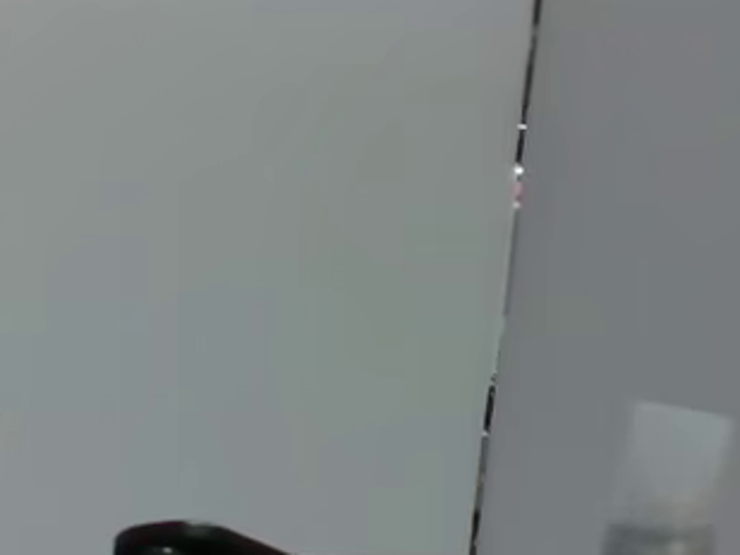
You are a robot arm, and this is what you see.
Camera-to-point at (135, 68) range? 776 millimeters
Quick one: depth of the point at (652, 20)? 787 millimeters
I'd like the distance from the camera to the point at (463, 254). 856 millimeters
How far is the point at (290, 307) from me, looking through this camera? 812 millimeters
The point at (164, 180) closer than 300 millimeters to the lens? No
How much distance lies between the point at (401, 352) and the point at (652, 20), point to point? 229 millimeters
